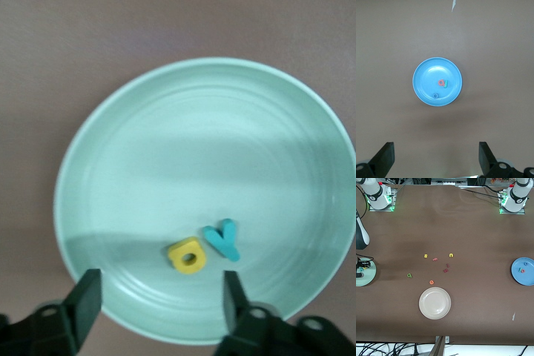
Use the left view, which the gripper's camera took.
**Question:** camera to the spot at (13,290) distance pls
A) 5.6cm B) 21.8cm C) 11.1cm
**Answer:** B

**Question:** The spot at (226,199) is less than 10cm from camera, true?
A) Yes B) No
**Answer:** B

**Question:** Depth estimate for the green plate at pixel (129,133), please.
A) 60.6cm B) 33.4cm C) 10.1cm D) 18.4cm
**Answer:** D

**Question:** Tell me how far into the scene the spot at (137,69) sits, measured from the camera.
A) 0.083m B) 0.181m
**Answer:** B

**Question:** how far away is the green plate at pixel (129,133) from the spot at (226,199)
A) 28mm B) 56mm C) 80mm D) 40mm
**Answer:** C

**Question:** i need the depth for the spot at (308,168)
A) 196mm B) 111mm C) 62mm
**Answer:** A

